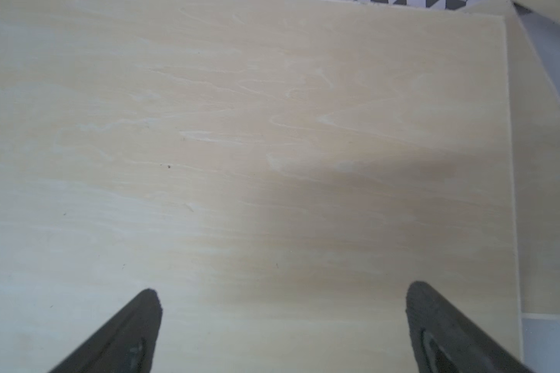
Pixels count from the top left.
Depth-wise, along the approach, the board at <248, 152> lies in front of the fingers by 0.103 m.
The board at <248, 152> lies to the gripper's left.
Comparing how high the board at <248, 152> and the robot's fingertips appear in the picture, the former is higher.
